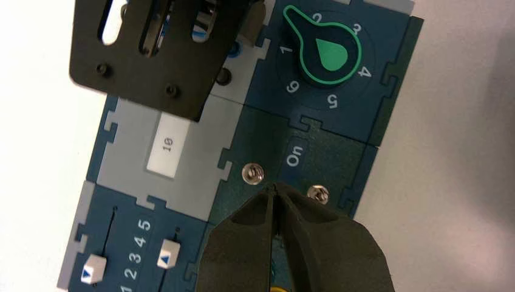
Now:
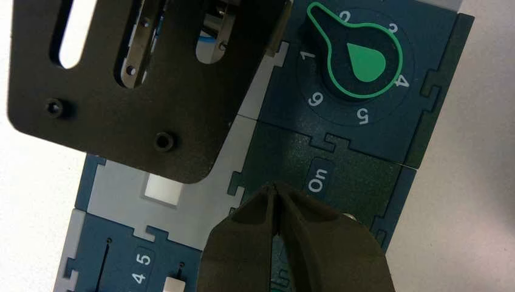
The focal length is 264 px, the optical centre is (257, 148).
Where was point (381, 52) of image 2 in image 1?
[343, 46]
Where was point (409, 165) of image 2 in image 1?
[372, 144]
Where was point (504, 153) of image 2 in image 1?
[467, 142]
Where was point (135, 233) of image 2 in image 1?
[138, 202]
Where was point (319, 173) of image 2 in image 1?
[295, 150]
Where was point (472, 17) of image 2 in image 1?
[422, 20]
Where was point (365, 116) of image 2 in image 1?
[335, 101]
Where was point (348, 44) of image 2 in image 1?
[317, 39]
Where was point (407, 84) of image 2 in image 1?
[370, 75]
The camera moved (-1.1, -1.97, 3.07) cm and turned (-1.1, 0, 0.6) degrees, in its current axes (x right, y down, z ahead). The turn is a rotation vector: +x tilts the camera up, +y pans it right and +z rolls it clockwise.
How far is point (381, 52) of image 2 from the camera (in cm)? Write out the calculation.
Same point in image 1: (343, 46)
Lens distortion: small
With the camera's turn undone = (343, 46) rotated by (1.1, 0, -0.6) degrees = (343, 39)
Parallax in x = 343 - 381 = -38 px
Pixels from centre = 343 - 257 = 86 px
Depth = (focal length * move right - pixels from centre * move ahead) / parallax = (264 * (-1.1) - 86 * 3.07) / (-38) = (-290.4 - 264.02) / (-38) = -554.42 / (-38) = 14.6 cm
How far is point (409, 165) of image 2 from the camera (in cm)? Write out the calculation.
Same point in image 1: (372, 144)
Lens distortion: small
With the camera's turn undone = (372, 144) rotated by (1.1, 0, -0.6) degrees = (372, 138)
Parallax in x = 372 - 409 = -37 px
Pixels from centre = 372 - 257 = 115 px
Depth = (focal length * move right - pixels from centre * move ahead) / parallax = (264 * (-1.1) - 115 * 3.07) / (-37) = (-290.4 - 353.05) / (-37) = -643.45 / (-37) = 17.4 cm
